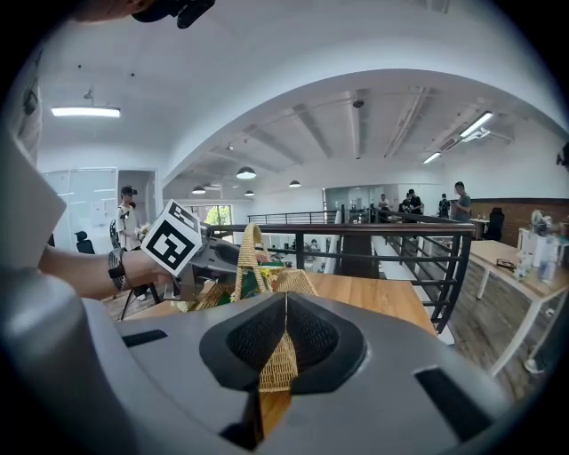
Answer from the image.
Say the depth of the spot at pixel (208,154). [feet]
approximately 12.2 feet
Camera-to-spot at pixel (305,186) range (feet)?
approximately 19.2 feet
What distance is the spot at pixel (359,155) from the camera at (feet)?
approximately 15.1 feet
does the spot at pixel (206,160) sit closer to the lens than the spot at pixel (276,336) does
nope
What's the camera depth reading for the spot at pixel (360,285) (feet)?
approximately 1.8 feet
